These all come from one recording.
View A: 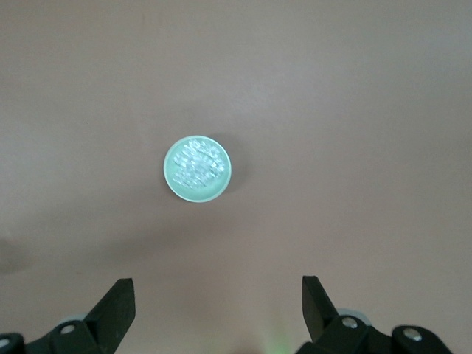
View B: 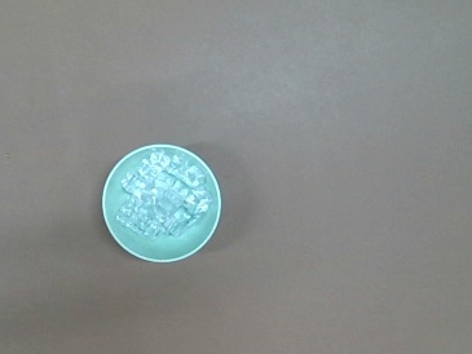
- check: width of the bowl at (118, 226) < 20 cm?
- yes
